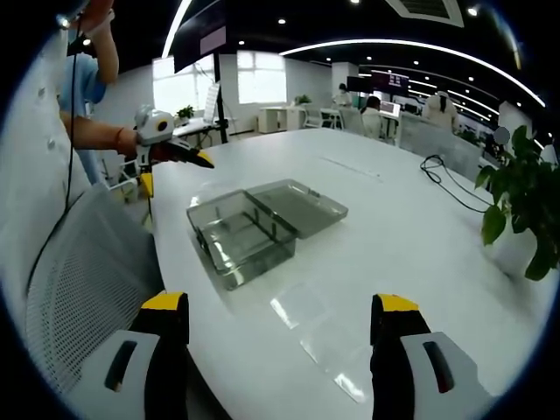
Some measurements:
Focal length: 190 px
farther one between the box at [249, 223] and the surface at [275, 72]:
the surface at [275, 72]
Distance (the box at [249, 223], the surface at [214, 238]):
7.0 cm
farther one between the surface at [358, 246] and the surface at [328, 131]:
the surface at [328, 131]
camera-nearest of the surface at [436, 242] and the surface at [262, 373]:
the surface at [262, 373]
the surface at [166, 153] camera distance:
34.6 cm
